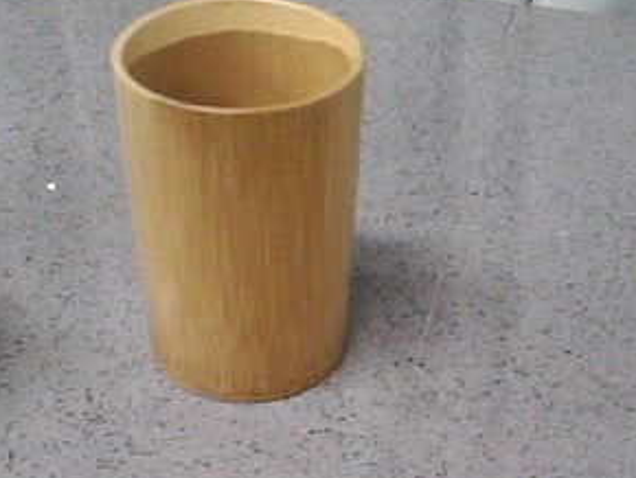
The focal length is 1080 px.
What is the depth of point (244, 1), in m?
0.38
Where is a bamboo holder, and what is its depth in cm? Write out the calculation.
Location: (237, 84)
Opposite edges: (132, 198), (356, 198)
Span in the image = 356 − 132 = 224 px
Physical span ≈ 7.6 cm
Distance from the camera = focal length × physical span ÷ span in the image = 1080 × 7.6 ÷ 224 = 36.6 cm
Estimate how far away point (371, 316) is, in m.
0.45
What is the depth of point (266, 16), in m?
0.38
